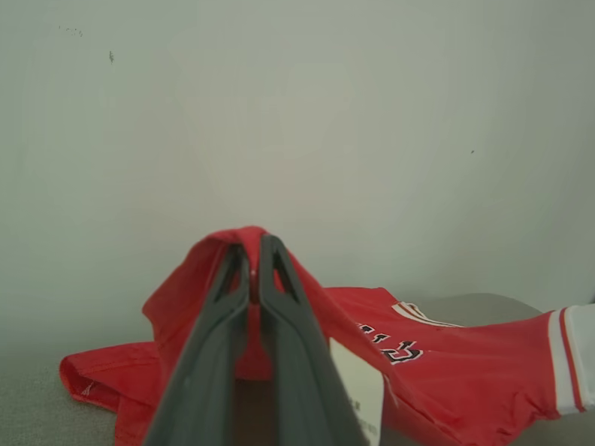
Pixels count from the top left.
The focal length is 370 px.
Measured from the camera, the surface at [386, 211] is 0.584 meters away.
Measured from the camera, the surface at [454, 15] is 0.508 meters away.
Measured from the camera, the surface at [15, 78] is 0.272 meters away.
Measured from the camera, the surface at [551, 163] is 0.770 meters away.
Measured from the camera, the surface at [281, 280] is 0.090 meters away.
Measured from the camera, the surface at [413, 119] is 0.540 meters away.
The distance between the lens and the surface at [348, 87] is 0.462 meters.
The real-world distance between the surface at [281, 280] and the surface at [386, 211] is approximately 0.514 meters.
